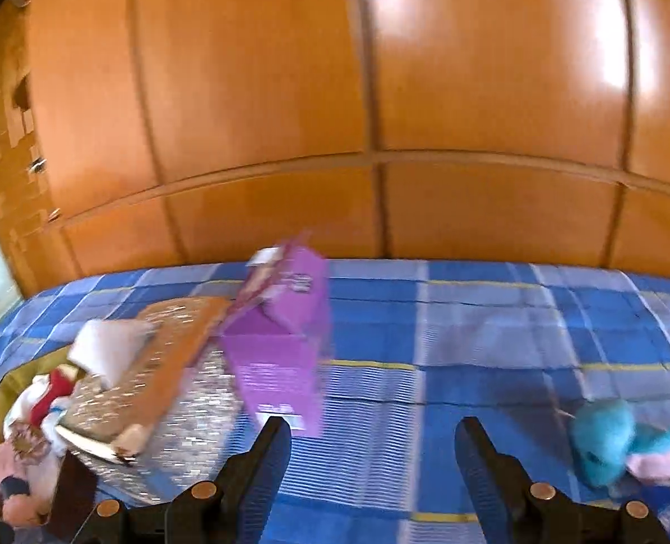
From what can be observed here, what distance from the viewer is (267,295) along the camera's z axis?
20.8 cm

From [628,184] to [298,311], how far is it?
1.718 ft

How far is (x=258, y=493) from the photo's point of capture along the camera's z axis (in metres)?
0.07

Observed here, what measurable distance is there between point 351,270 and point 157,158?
40.3 centimetres

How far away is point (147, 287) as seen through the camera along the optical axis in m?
0.56

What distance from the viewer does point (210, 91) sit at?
462 mm

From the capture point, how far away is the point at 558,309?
35.8cm

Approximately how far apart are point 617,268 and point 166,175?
2.617 ft

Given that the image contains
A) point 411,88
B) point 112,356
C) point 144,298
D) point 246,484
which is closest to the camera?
point 246,484

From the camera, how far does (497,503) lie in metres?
0.06

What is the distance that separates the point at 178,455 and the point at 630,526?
24.0 cm

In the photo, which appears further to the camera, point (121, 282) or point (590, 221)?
point (121, 282)

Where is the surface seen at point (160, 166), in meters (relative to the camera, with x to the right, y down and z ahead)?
(-0.313, -0.198, 0.543)

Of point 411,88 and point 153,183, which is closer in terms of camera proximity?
point 411,88

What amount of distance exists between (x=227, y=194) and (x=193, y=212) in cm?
8.5

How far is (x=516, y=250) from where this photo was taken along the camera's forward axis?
0.48m

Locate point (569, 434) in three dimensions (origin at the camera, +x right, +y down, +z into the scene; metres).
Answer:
(0.197, 0.130, 0.216)

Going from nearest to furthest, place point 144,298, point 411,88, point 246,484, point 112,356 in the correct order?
1. point 246,484
2. point 112,356
3. point 411,88
4. point 144,298

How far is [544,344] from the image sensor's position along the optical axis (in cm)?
31.4

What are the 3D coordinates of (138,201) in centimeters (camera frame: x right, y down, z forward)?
(-38.3, -15.2, 59.0)

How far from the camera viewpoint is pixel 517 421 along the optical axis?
9.54 inches

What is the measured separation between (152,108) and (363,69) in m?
0.36

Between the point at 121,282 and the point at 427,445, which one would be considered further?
the point at 121,282
